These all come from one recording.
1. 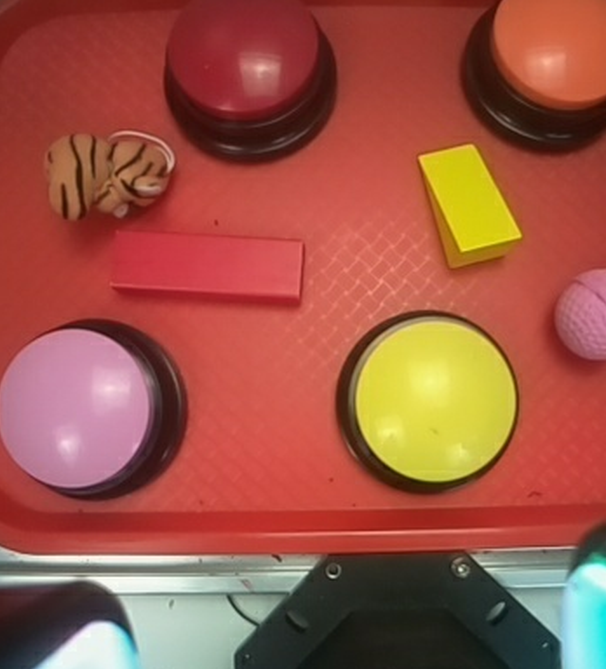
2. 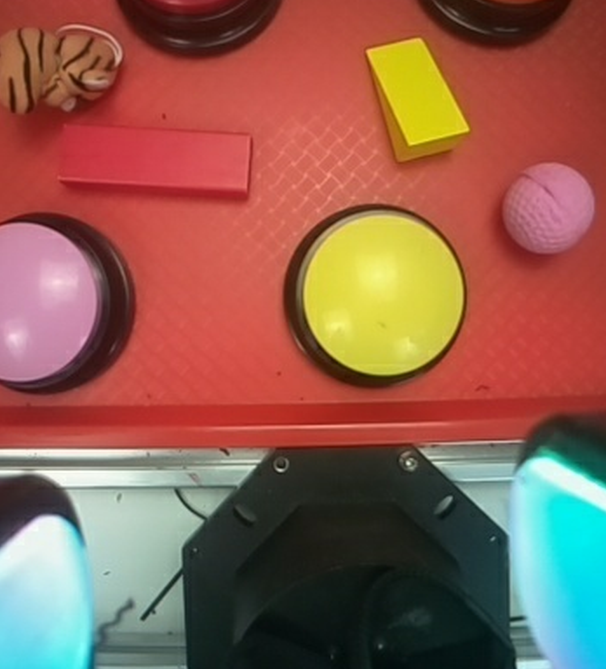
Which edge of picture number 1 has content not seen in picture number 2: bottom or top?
top
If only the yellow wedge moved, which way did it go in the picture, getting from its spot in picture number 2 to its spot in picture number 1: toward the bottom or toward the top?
toward the bottom
